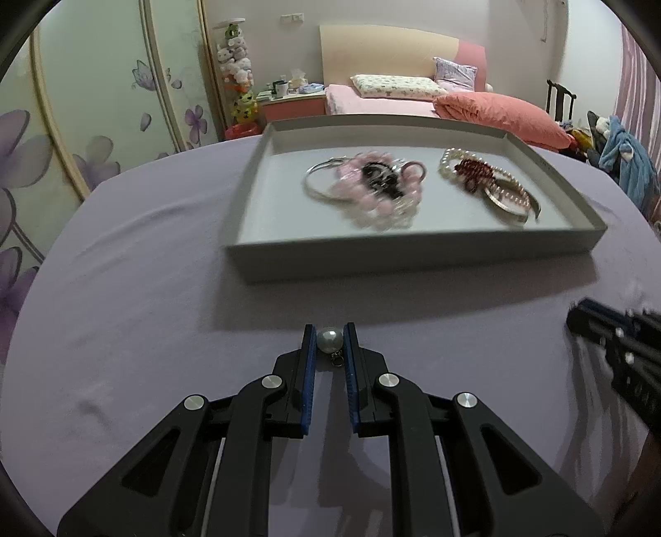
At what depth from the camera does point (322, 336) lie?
0.391 feet

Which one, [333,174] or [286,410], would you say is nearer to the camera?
[286,410]

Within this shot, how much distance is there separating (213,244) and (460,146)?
30.2 centimetres

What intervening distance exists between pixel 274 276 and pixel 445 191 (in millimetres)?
166

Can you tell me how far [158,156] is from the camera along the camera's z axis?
38.76 inches

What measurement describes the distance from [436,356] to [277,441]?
88mm

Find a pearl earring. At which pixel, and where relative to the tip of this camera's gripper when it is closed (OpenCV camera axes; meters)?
(329, 340), offset (0.000, 0.000, -0.013)

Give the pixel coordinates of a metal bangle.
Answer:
[503,206]

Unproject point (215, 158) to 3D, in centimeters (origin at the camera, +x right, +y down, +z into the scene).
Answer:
(-14.6, -13.9, 27.9)

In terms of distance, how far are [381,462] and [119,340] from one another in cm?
17.7

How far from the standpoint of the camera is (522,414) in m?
0.089

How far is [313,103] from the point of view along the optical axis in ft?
5.022

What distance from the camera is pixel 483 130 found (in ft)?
0.854

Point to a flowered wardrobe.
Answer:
(83,124)

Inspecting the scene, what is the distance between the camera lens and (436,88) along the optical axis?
1.348m

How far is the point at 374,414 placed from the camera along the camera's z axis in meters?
0.067

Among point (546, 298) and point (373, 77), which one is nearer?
point (546, 298)

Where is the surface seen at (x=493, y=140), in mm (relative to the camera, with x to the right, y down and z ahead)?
(224, -175, 265)

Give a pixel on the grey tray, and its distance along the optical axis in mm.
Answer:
[413, 258], 139 mm

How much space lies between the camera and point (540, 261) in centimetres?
15.0

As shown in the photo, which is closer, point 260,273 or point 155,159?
point 260,273
